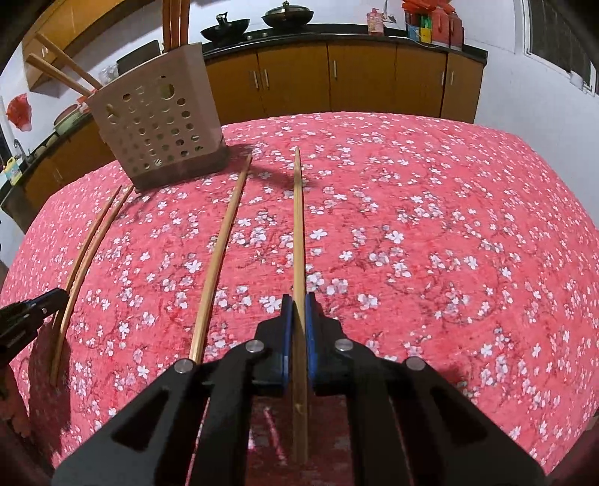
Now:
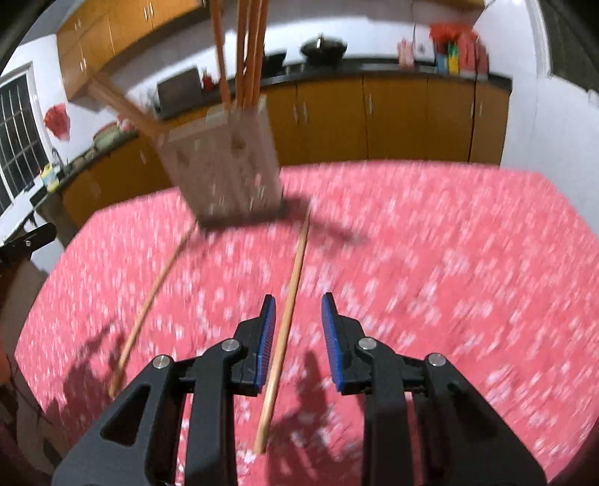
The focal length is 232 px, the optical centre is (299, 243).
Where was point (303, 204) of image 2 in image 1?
[244, 153]
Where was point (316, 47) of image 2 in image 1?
[281, 16]
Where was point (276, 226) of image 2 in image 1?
[212, 178]
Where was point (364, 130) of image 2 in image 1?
[327, 96]
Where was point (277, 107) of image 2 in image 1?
[238, 73]
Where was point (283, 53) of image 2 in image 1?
[245, 22]
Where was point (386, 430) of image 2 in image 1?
on the gripper
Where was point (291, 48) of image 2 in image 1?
[255, 18]
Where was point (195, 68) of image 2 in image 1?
[156, 43]
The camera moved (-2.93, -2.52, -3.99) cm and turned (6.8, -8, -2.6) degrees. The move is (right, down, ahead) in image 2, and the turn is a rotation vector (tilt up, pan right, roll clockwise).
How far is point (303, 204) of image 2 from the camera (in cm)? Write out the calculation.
Match in image 1: (244, 153)
Lens distortion: too large to triangulate
Depth ≈ 31.9 cm
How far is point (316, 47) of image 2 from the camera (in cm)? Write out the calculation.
Match in image 1: (281, 16)
Lens distortion: too large to triangulate
Depth ≈ 105.4 cm
